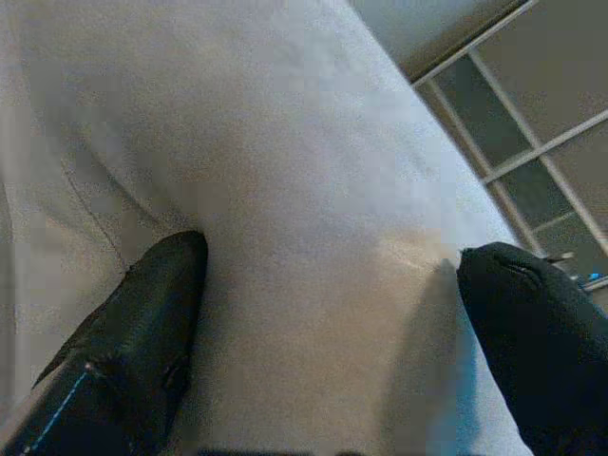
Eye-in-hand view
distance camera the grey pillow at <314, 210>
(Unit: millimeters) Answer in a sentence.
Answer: From the viewpoint of this photo, the grey pillow at <314, 210> is 89 mm away.
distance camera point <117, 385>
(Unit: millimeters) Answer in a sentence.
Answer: From the viewpoint of this photo, point <117, 385> is 59 mm away.
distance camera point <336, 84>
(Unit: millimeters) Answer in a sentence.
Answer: From the viewpoint of this photo, point <336, 84> is 112 mm away.
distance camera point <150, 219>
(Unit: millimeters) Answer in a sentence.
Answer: From the viewpoint of this photo, point <150, 219> is 106 mm away.
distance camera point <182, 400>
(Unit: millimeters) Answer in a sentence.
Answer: From the viewpoint of this photo, point <182, 400> is 79 mm away.
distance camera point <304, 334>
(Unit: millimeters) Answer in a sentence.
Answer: From the viewpoint of this photo, point <304, 334> is 81 mm away.
